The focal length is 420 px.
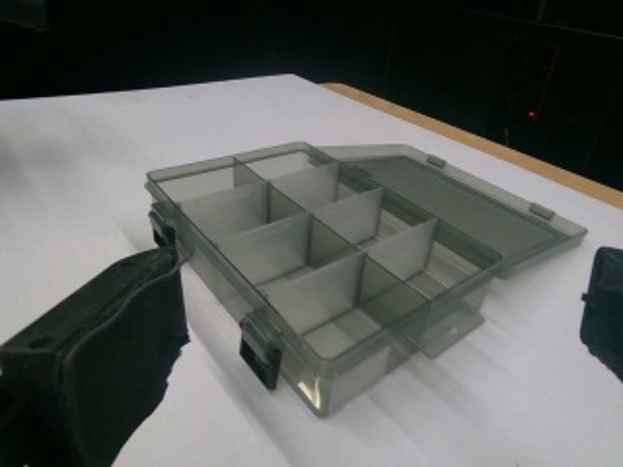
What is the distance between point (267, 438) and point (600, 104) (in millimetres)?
1725

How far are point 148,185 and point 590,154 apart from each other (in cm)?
166.7

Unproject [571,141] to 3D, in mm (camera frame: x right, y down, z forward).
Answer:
(1017, -363, 1570)

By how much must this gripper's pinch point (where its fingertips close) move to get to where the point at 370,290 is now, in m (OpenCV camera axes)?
(0.015, 0.025, 0.120)

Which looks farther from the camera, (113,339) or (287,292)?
(287,292)

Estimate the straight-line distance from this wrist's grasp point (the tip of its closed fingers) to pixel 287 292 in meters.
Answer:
0.101

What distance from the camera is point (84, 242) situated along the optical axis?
0.959 ft

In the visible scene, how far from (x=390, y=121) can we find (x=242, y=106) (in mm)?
195

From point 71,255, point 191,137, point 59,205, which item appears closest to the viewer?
point 71,255

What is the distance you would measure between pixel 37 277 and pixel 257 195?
0.137m

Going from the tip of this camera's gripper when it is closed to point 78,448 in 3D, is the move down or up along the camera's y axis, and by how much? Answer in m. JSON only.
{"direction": "down", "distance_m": 0.023}

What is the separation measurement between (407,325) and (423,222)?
0.099m

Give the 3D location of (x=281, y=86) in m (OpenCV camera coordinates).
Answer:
(-0.045, -0.227, 0.657)

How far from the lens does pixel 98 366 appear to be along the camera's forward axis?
0.063 metres

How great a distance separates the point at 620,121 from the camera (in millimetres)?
1408

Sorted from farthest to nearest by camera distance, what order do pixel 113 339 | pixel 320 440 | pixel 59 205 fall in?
pixel 59 205 → pixel 320 440 → pixel 113 339

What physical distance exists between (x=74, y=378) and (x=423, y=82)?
168.9cm

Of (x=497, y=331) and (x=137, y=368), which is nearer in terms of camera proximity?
(x=137, y=368)

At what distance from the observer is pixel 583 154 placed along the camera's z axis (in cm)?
151.2

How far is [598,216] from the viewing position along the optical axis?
37.0cm

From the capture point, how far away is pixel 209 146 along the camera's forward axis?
44.2cm

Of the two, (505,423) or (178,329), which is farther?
(505,423)

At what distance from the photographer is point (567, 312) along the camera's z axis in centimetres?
26.0

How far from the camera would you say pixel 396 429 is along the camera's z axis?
188mm

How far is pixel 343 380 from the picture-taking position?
7.10 inches

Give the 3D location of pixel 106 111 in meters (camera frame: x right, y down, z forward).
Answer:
(-0.235, -0.140, 0.506)

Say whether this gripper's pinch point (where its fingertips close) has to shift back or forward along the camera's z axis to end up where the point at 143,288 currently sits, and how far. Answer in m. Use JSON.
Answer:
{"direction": "back", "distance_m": 0.039}
